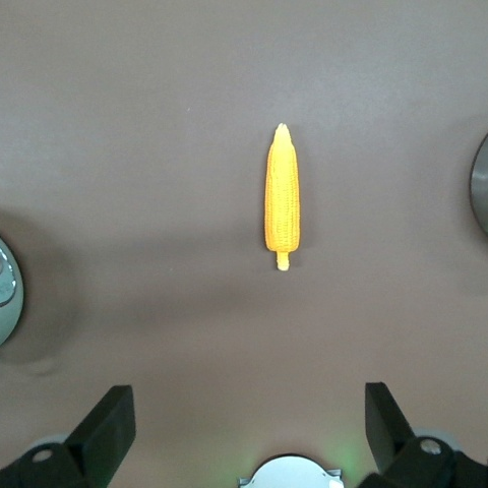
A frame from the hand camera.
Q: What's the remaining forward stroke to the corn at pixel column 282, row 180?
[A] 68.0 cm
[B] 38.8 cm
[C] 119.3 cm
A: [B] 38.8 cm
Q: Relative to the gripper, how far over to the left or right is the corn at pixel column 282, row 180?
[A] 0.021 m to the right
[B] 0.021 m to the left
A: [A] 0.021 m to the right
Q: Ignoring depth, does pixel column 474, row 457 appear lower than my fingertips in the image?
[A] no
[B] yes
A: [B] yes
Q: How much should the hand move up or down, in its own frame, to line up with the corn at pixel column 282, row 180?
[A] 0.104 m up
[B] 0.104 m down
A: [A] 0.104 m up
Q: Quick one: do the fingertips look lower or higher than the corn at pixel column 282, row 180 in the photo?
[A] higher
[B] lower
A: [B] lower
